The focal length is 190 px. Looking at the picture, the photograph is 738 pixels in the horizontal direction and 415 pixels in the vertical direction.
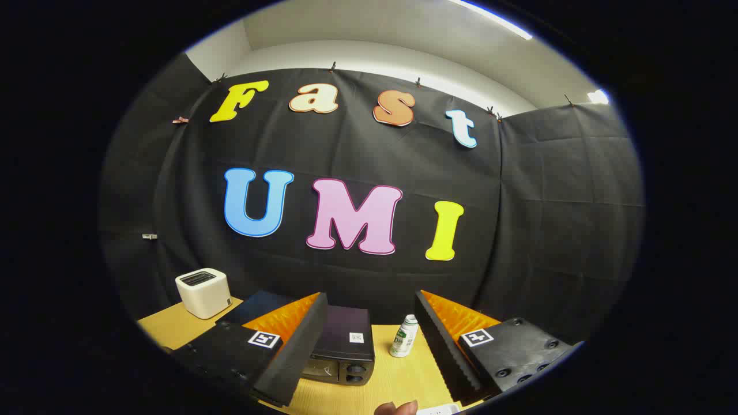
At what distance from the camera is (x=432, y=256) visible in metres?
0.827

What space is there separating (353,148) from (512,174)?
38.97 inches

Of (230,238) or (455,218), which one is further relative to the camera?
(455,218)

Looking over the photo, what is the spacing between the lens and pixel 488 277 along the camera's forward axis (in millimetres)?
890

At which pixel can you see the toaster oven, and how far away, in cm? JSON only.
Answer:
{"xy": [341, 349], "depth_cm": 27.7}

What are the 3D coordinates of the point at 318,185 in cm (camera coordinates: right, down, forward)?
(-22.6, -13.6, 73.5)

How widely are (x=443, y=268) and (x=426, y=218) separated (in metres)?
0.299

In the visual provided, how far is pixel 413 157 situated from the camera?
84.7 centimetres

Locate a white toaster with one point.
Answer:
[203, 292]

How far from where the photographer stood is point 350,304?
73.8 cm

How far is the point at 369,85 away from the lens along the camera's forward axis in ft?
2.685

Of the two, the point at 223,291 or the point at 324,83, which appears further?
the point at 324,83

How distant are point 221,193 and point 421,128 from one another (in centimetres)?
105.4

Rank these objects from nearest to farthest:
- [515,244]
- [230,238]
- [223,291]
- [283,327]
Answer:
[283,327]
[223,291]
[230,238]
[515,244]

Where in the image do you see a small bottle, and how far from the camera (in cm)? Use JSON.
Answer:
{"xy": [405, 336], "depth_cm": 40.7}

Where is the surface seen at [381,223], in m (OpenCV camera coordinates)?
(0.032, 0.039, 0.783)

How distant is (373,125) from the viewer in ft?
2.676

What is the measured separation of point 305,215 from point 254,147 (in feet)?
1.467

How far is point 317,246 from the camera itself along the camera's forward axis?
0.727 m

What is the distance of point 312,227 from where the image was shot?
28.70 inches
